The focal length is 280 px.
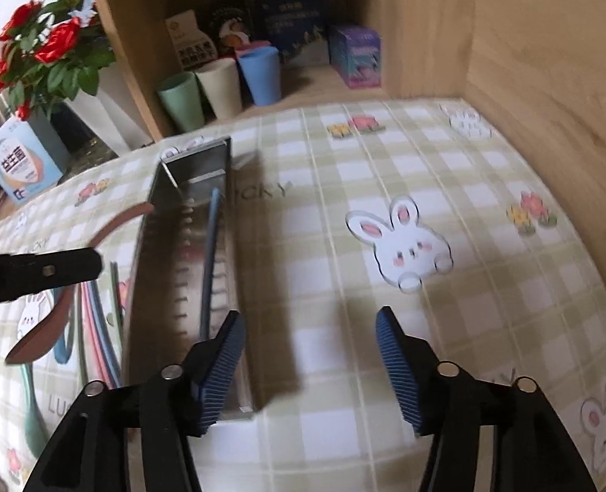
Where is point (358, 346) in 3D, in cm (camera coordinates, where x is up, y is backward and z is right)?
(-7.1, -18.9, 3.9)

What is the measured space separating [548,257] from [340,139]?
11.12 inches

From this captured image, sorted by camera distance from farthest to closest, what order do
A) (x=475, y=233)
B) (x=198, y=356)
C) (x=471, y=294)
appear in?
(x=475, y=233) > (x=471, y=294) > (x=198, y=356)

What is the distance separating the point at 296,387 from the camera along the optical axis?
17.6 centimetres

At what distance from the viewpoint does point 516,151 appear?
0.979 ft

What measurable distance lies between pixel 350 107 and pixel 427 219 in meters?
0.242

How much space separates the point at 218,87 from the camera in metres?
0.414

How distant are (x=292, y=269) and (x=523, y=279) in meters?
0.210

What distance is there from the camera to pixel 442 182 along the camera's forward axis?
0.275m

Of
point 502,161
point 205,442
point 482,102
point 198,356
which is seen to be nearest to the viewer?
point 198,356

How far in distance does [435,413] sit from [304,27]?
2.332 ft

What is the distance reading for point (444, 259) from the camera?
0.723 ft

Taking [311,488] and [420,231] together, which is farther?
[420,231]

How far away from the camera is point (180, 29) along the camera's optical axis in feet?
1.353

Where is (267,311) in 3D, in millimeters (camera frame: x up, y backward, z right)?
(-51, -214, -28)

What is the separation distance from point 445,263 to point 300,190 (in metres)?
0.161

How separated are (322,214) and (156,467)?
0.245 m

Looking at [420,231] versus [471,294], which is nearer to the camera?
[471,294]

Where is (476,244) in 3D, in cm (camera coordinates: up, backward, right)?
(0.2, -22.4, 15.9)

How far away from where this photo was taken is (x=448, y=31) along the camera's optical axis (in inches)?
11.80

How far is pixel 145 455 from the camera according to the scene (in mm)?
41

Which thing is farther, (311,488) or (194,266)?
(194,266)

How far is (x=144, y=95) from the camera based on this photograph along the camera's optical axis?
13.69 inches
